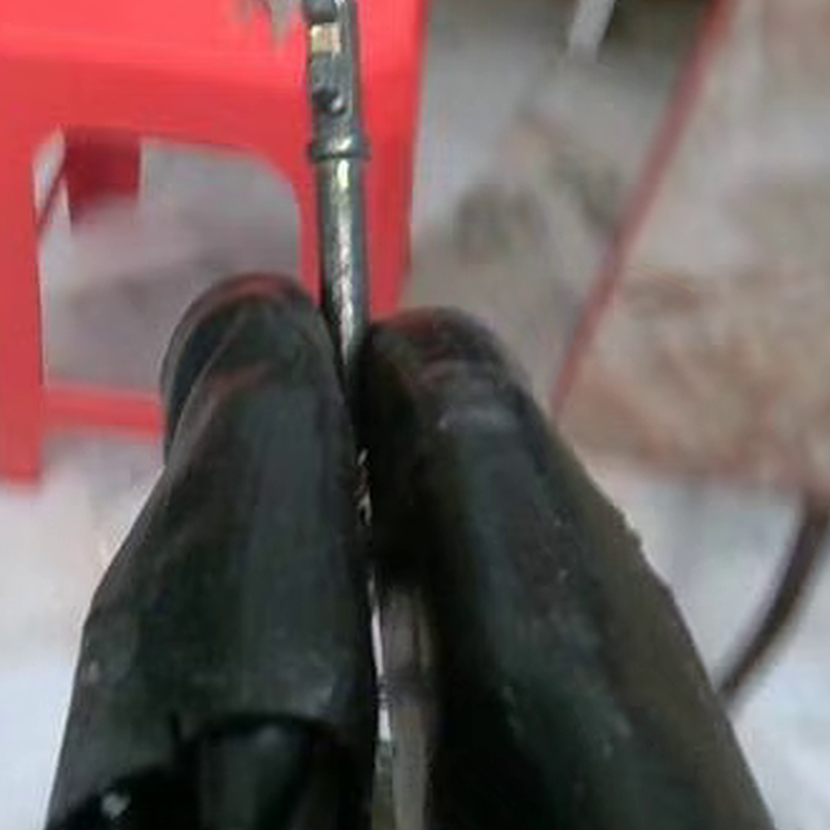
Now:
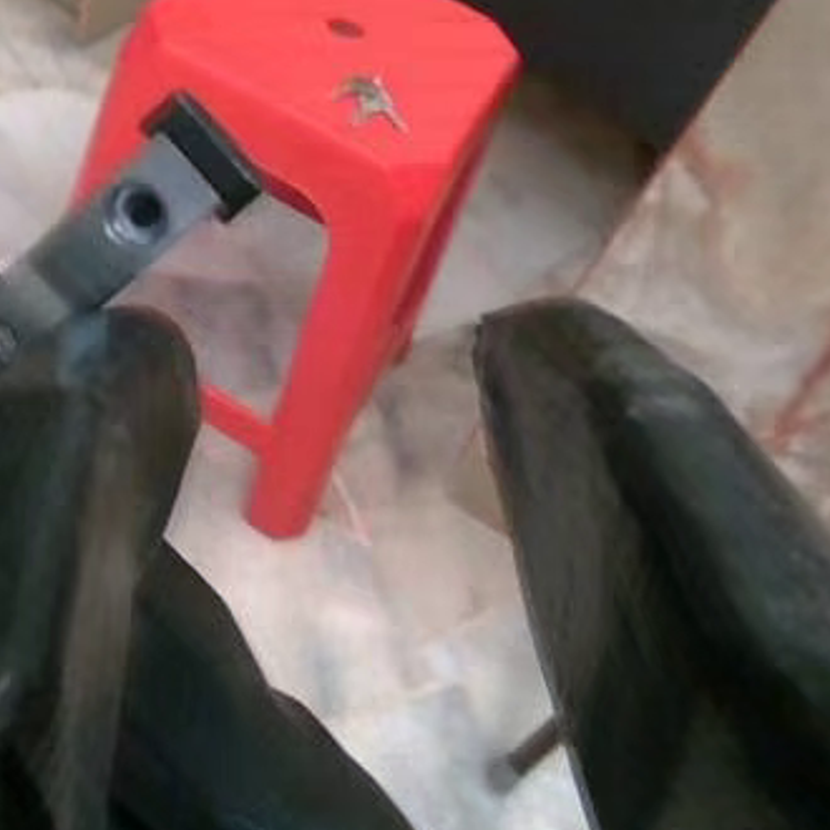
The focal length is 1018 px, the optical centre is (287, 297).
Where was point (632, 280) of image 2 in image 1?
[741, 120]
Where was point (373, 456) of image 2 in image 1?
hidden
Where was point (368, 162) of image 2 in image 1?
hidden
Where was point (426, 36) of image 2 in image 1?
out of view
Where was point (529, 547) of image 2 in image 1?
on the gripper
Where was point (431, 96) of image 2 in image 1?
out of view
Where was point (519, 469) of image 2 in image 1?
on the gripper
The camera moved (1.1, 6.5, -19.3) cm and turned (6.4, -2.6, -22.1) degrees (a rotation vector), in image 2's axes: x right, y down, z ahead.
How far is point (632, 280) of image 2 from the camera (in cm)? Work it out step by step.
In image 1: (741, 120)
Lens distortion: small
Without the rotation = (741, 120) rotated by (-6.4, 2.6, 22.1) degrees = (807, 425)
Disparity in x = 807 - 632 = 175 px
Pixels from centre = 807 - 287 = 520 px
Depth = (focal length × move right - pixels from centre × move ahead) / disparity = (1018 × 1.1 - 520 × (-19.3)) / 175 = (1119.8 - (-10036)) / 175 = 11155.8 / 175 = 63.7 cm
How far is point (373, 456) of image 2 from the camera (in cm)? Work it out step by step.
In image 1: hidden, so can't triangulate
Depth by eye ≈ 111.4 cm
